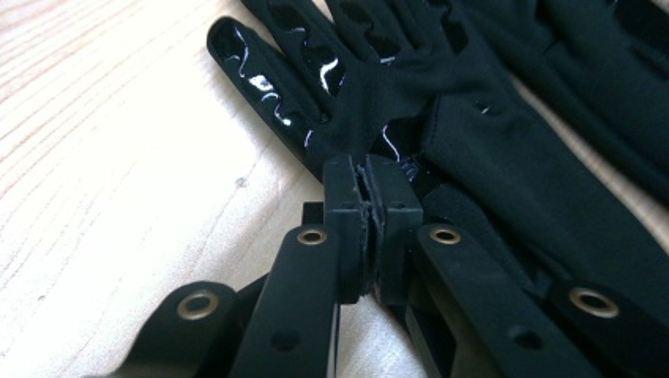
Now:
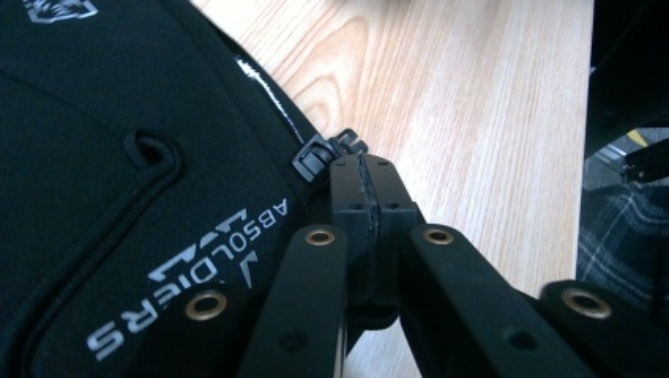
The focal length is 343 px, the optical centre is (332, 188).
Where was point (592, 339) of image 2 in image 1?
on the gripper
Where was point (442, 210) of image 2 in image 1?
out of view
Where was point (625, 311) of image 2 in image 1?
on the gripper
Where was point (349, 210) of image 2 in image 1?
on the gripper
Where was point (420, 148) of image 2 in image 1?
out of view
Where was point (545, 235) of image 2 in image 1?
out of view
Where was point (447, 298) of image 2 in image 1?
on the gripper
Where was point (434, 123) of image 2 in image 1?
out of view
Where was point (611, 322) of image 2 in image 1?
on the gripper
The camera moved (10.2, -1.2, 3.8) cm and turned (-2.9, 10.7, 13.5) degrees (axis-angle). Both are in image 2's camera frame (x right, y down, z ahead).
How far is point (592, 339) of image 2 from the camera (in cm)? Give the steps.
Same point in image 1: it moves with the camera, so can't triangulate
Depth by eye ≈ 5.1 cm
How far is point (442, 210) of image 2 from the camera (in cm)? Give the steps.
Same point in image 1: out of view, so can't triangulate
Depth by eye ≈ 12.5 cm
